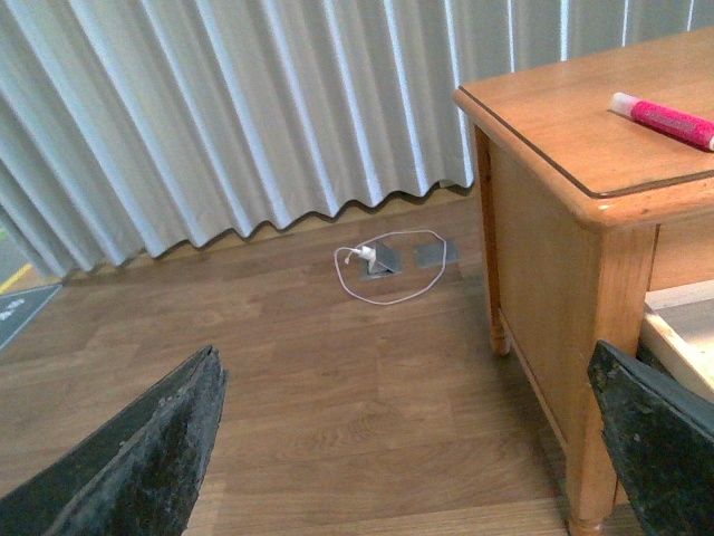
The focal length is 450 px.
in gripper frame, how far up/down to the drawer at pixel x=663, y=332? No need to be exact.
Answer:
down: 14 cm
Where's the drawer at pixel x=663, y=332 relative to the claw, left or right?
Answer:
right
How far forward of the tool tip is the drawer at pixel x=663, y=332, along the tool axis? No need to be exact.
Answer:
19 cm
